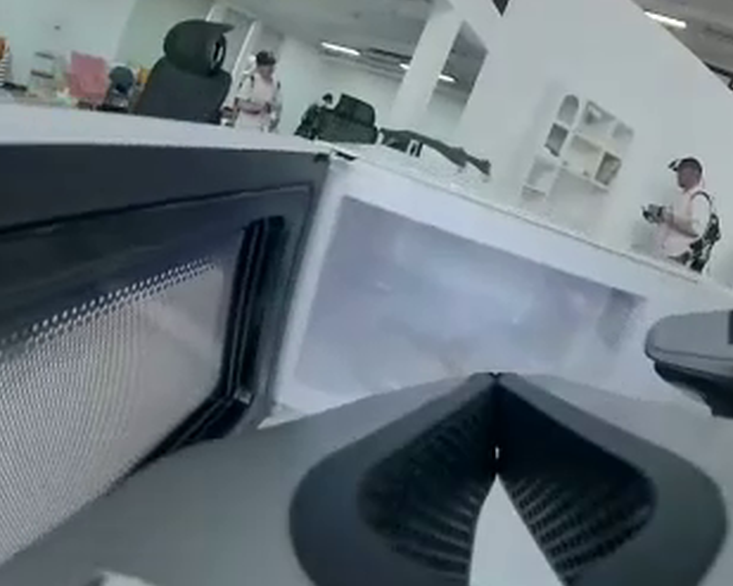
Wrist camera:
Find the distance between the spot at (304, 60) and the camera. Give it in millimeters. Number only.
4560
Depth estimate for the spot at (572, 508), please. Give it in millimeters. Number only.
76
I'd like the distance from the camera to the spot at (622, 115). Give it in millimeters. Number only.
2309
